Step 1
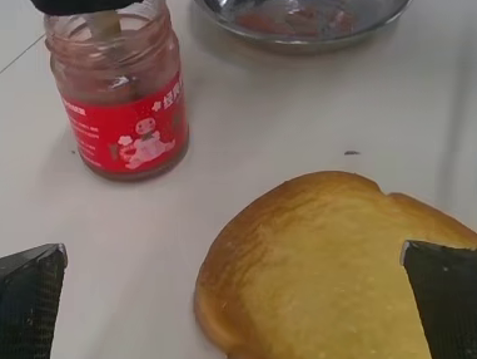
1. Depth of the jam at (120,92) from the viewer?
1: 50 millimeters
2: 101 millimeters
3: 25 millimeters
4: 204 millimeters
4
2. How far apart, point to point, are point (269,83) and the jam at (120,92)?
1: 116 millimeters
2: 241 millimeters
1
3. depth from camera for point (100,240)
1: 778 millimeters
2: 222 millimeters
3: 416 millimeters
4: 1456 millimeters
2
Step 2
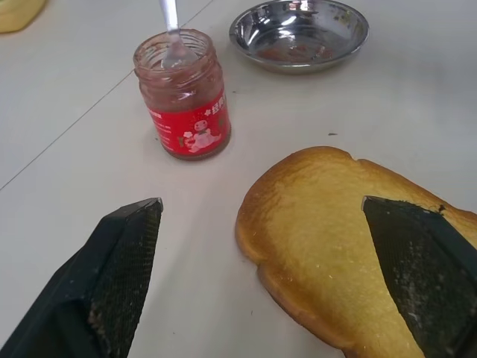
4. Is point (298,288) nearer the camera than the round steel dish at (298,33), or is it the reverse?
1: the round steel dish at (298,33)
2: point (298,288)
2
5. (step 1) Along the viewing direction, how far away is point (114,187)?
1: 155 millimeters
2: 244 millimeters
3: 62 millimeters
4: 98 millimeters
2
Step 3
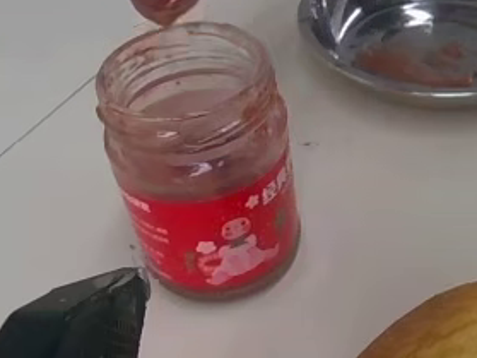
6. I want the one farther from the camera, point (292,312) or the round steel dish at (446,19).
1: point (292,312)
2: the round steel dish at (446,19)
2
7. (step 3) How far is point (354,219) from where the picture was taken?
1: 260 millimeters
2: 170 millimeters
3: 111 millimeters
1
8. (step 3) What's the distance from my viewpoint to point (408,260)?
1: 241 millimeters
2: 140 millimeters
1
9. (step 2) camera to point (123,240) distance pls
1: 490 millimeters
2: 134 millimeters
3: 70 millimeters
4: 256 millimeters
3
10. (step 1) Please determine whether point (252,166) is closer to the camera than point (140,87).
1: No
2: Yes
1
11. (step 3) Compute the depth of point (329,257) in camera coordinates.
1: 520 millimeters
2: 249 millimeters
2
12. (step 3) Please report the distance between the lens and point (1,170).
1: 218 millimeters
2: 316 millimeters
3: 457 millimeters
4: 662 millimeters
2
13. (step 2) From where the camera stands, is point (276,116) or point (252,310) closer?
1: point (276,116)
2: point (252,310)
2
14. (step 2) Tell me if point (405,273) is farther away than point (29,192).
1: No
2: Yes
1
